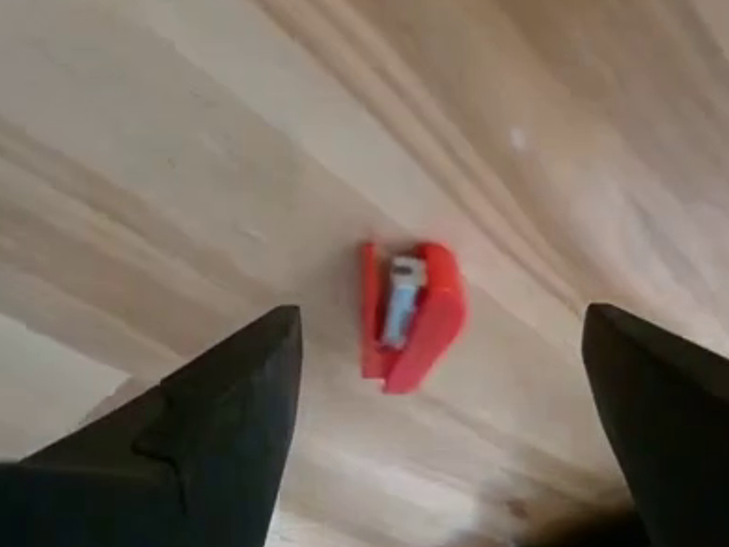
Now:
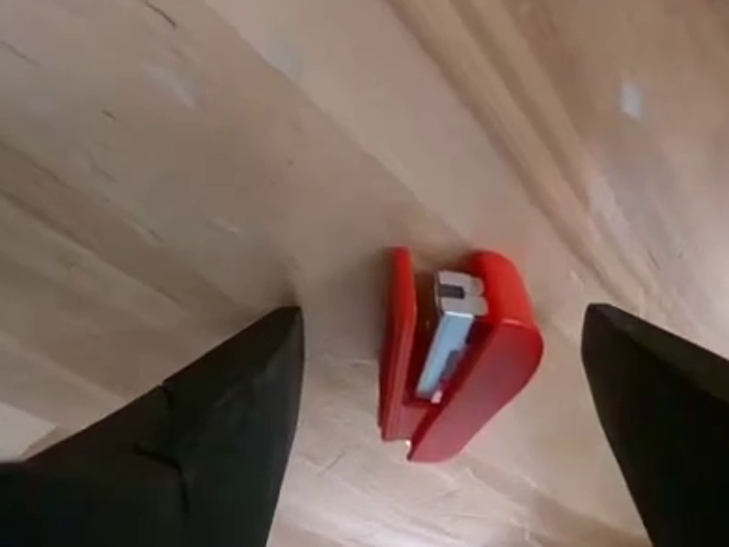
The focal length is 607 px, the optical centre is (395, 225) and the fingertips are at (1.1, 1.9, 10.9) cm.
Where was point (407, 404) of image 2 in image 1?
[377, 351]
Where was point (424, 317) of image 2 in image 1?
[385, 288]
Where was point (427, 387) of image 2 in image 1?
[390, 338]
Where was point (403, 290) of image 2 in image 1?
[371, 270]
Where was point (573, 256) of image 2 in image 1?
[493, 245]
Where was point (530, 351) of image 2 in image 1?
[458, 310]
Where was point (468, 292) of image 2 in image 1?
[414, 270]
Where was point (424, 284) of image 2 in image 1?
[385, 266]
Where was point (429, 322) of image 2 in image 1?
[388, 291]
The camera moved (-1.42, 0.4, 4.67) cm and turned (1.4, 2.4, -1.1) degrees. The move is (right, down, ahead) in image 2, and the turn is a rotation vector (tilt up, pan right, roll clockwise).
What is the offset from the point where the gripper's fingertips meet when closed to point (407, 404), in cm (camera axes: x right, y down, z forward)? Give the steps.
In image 1: (377, 351)
Lens distortion: small
Without the rotation = (377, 351) rotated by (-1.4, -2.4, 1.1) degrees = (349, 366)
Parallax in x = 349 - 407 = -58 px
Pixels from centre = 349 - 395 = -46 px
Depth = (focal length · move right - pixels from centre · move ahead) / parallax = (607 · (-1.42) - (-46) · 4.67) / (-58) = (-861.94 - (-214.82)) / (-58) = -647.12 / (-58) = 11.2 cm
Right of the camera = (x - centre x) · depth / focal length = (407 - 395) · 11.2 / 607 = 0.2 cm
Down from the camera = (y - centre y) · depth / focal length = (404 - 225) · 11.2 / 607 = 3.3 cm
From the fingertips = (right, down, depth) - fingertips = (0.2, 3.3, 11.2) - (1.1, 1.9, 10.9) = (-0.9, 1.4, 0.3) cm
Would closing now pinch that exact spot? maybe
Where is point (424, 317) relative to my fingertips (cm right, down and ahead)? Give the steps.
In image 1: (385, 288)
Lens distortion: small
Without the rotation = (385, 288) rotated by (-1.4, -2.4, 1.1) degrees = (358, 303)
Parallax in x = 358 - 424 = -66 px
Pixels from centre = 358 - 395 = -37 px
Depth = (focal length · move right - pixels from centre · move ahead) / parallax = (607 · (-1.42) - (-37) · 4.67) / (-66) = (-861.94 - (-172.79)) / (-66) = -689.15 / (-66) = 10.4 cm
Right of the camera = (x - centre x) · depth / focal length = (424 - 395) · 10.4 / 607 = 0.5 cm
Down from the camera = (y - centre y) · depth / focal length = (317 - 225) · 10.4 / 607 = 1.6 cm
From the fingertips = (right, down, depth) - fingertips = (0.5, 1.6, 10.4) - (1.1, 1.9, 10.9) = (-0.6, -0.3, -0.5) cm
Would closing now pinch that exact spot? yes
